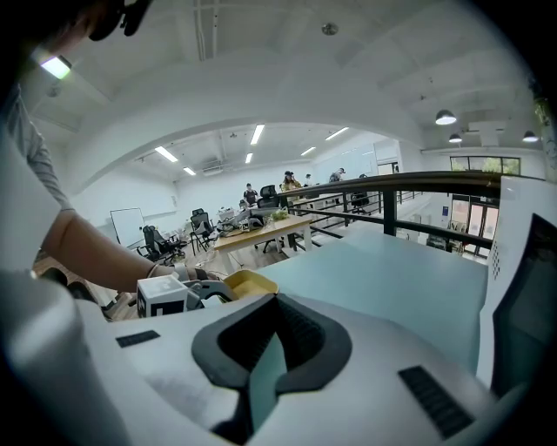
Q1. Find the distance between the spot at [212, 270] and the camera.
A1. It's 2.188 meters away.

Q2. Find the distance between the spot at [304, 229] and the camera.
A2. It's 1.091 meters away.

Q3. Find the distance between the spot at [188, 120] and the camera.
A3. It's 1.210 meters away.

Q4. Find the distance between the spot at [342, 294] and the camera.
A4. It's 0.285 meters away.

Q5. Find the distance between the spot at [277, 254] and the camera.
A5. It's 2.295 meters away.

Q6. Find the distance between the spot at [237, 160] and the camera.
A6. It's 4.873 meters away.

